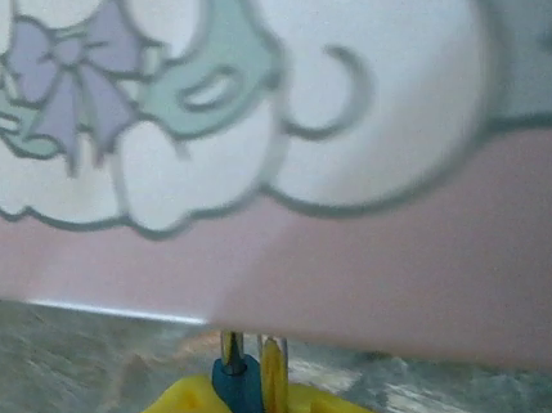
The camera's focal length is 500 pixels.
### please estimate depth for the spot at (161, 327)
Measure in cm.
15.1cm or so.

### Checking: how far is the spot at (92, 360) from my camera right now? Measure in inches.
Roughly 6.6in from the viewpoint.

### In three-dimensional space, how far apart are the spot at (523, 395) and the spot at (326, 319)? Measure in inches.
I'd say 3.2in.

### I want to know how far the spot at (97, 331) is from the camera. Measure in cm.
It's 16.5cm away.

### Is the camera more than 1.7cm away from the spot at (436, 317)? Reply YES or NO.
YES

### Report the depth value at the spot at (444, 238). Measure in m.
The spot at (444, 238) sits about 0.039m away.

